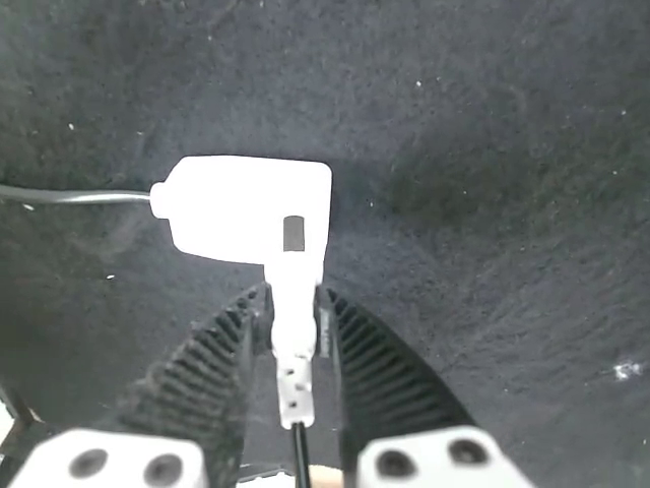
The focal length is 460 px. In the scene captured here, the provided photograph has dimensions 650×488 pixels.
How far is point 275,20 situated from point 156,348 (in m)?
0.150

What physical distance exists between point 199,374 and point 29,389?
0.191 metres

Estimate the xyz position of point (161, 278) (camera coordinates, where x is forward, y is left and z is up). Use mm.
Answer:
(182, 62, -16)

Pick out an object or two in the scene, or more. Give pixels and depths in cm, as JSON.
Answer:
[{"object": "white outlet socket", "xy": [249, 208], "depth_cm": 14.0}, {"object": "white two-prong plug", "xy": [296, 351], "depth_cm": 12.3}]

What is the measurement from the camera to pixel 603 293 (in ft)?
0.561

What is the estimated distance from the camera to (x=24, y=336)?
0.685 ft

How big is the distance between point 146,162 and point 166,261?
4.2cm

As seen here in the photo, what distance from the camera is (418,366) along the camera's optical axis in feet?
0.320

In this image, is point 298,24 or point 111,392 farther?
point 111,392

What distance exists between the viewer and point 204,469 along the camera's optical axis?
0.246 feet

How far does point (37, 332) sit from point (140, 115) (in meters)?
0.126

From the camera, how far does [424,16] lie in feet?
0.393

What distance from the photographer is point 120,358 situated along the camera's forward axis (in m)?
0.214

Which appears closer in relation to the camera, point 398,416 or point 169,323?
point 398,416

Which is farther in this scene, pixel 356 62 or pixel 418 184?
pixel 418 184

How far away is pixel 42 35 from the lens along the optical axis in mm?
129

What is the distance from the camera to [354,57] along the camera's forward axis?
0.416 feet

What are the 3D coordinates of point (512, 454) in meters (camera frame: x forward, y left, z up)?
(0.238, -0.099, -0.112)
